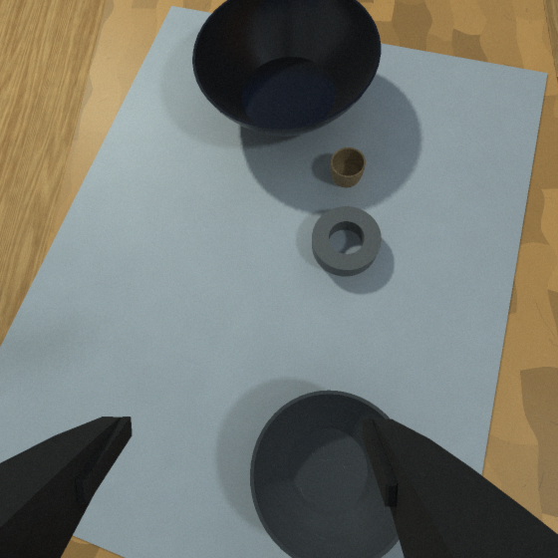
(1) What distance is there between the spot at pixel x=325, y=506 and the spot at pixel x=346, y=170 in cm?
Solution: 30.0
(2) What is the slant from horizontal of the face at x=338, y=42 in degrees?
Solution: 55
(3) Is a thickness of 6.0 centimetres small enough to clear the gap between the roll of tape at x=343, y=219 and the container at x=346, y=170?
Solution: no
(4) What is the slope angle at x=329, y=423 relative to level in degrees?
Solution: 44
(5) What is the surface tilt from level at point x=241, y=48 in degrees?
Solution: 54
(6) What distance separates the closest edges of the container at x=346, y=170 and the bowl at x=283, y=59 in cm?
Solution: 2.5
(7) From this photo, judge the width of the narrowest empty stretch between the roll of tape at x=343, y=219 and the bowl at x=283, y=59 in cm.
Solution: 7.4
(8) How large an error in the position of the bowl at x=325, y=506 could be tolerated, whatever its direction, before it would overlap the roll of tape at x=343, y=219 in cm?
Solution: 10.6
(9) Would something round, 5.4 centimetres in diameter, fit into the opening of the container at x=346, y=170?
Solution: no
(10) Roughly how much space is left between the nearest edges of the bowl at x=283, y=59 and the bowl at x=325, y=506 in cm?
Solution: 22.1
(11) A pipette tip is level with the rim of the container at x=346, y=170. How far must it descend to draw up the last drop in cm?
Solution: 2.1
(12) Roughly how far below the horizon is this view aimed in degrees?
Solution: 72
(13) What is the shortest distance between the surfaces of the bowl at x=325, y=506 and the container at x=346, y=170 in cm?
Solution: 19.5
